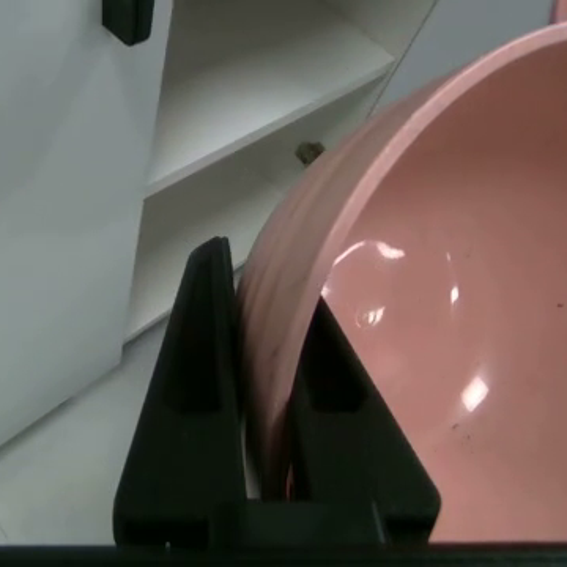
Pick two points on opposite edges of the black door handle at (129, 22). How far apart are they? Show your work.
Real size ≈ 2.3 cm
Edge pixels: (103, 22), (151, 22)
Size in pixels = 151 − 103 = 48 px
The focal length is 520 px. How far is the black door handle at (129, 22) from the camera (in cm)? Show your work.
Depth = focal length × real size ÷ size in pixels = 520 × 2.3 ÷ 48 = 24.9 cm
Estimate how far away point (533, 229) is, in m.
0.159
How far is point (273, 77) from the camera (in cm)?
52.7
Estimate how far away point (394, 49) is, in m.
0.582
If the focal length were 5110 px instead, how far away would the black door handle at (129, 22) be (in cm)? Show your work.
Depth = focal length × real size ÷ size in pixels = 5110 × 2.3 ÷ 48 = 244.9 cm
